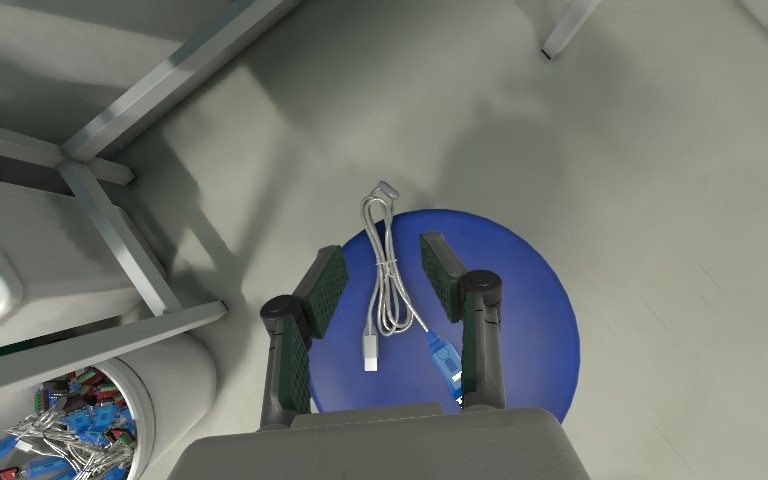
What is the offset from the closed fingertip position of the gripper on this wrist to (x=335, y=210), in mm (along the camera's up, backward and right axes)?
(96, -600, -133)

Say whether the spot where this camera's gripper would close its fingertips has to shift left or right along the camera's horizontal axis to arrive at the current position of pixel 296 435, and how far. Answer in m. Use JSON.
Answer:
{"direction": "left", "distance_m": 0.017}

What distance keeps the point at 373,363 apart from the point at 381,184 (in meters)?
0.183

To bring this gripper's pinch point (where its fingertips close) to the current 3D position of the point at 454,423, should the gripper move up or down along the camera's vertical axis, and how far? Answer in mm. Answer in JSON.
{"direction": "down", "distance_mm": 21}

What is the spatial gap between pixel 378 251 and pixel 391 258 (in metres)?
0.015

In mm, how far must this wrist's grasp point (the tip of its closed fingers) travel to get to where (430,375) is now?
184

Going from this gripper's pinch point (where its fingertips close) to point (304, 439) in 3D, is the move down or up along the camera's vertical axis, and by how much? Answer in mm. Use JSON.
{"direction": "down", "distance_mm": 25}

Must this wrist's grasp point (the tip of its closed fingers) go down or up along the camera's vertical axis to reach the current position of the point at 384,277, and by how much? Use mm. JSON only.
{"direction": "down", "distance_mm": 25}

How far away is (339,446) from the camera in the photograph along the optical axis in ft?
0.171

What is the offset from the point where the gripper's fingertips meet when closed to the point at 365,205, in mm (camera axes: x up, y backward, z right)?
(50, -127, -18)

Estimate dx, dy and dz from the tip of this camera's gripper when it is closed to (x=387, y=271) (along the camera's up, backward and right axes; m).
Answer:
(-0.017, -0.118, 0.004)

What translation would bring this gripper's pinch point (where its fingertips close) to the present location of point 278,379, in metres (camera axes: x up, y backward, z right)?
(-0.028, 0.073, -0.032)

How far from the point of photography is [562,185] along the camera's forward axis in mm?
714

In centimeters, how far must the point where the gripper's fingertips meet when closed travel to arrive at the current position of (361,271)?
14.0

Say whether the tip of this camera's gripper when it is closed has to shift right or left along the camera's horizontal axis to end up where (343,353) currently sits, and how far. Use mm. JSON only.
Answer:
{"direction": "left", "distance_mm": 42}

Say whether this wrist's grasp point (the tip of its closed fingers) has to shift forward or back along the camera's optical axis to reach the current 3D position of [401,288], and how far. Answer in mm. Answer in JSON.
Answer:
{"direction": "forward", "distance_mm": 124}

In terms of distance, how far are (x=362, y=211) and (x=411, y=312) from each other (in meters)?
0.116

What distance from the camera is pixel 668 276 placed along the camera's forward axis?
2.248ft

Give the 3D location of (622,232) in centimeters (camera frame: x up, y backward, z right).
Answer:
(1.9, -69.8, 60.4)

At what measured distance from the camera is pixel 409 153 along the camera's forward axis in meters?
0.749
